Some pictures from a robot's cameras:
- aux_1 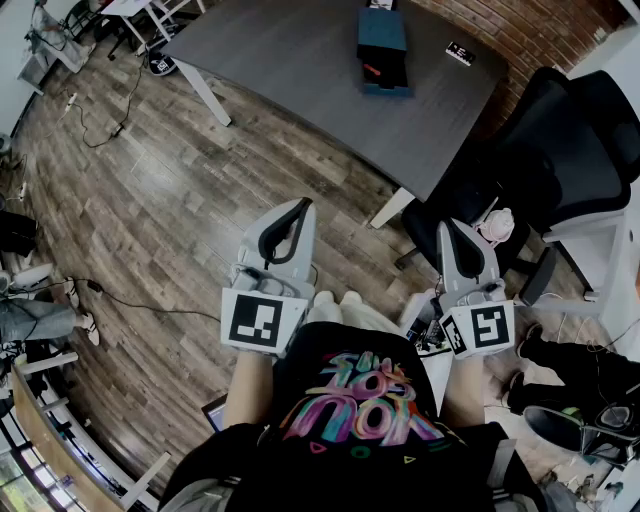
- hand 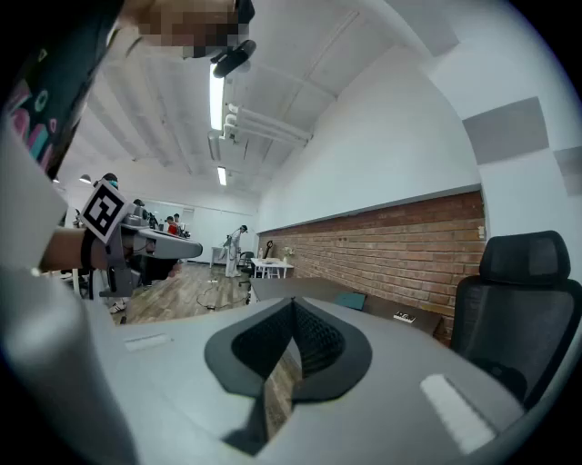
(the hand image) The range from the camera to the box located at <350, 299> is 2 feet.
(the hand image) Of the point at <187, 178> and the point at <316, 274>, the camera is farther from the point at <187, 178>.
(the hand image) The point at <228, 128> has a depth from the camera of 6 feet.
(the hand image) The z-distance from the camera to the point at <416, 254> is 2 feet.
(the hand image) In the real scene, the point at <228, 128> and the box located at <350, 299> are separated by 9 feet, point to point.
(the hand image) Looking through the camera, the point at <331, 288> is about 4 feet away.
